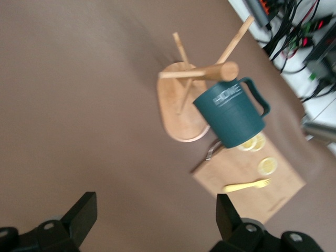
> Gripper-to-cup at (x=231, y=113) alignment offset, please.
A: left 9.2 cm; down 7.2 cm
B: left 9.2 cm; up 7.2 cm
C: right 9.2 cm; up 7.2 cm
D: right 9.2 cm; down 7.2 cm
C
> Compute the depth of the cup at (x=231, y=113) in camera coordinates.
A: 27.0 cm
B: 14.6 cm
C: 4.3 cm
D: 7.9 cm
A
